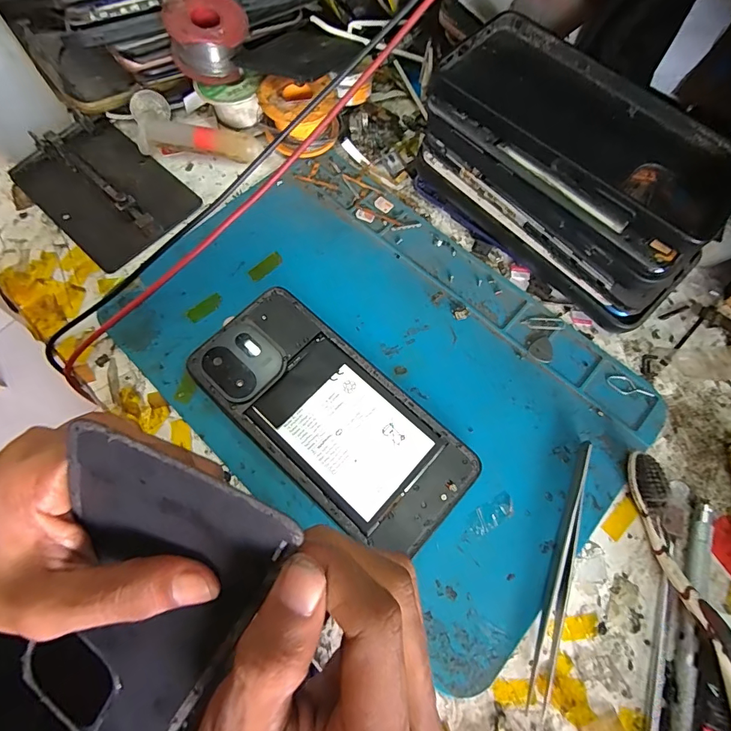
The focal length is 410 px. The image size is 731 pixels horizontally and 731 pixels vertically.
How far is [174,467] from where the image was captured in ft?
0.381

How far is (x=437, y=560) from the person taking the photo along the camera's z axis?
0.680ft

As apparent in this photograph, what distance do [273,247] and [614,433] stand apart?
235 millimetres

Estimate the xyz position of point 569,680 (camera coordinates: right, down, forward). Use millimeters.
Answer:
(95, 147, 193)

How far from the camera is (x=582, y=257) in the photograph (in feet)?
0.736

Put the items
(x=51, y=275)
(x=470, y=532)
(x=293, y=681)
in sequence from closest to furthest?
(x=293, y=681) < (x=470, y=532) < (x=51, y=275)

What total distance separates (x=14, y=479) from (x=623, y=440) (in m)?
0.271

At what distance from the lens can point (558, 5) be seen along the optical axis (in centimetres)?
27.1

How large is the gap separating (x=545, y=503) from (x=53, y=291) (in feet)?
1.050

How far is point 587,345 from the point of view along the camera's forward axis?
25.2 centimetres

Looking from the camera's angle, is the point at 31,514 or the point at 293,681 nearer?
the point at 293,681

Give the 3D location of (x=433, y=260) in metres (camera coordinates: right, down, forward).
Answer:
(0.044, -0.069, 0.272)

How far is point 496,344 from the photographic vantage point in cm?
25.1

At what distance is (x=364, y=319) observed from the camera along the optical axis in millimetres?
257

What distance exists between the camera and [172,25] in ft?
0.876

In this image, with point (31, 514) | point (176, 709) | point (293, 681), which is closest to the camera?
point (293, 681)

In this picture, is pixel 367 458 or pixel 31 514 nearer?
pixel 31 514

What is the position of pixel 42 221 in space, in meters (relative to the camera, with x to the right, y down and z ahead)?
(-0.221, -0.098, 0.283)

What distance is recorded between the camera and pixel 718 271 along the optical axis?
0.892 ft

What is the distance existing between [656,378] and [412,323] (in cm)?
14.8

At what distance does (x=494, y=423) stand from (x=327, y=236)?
6.32 inches

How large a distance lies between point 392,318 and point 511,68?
6.40 inches

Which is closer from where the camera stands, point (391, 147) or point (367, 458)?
point (367, 458)
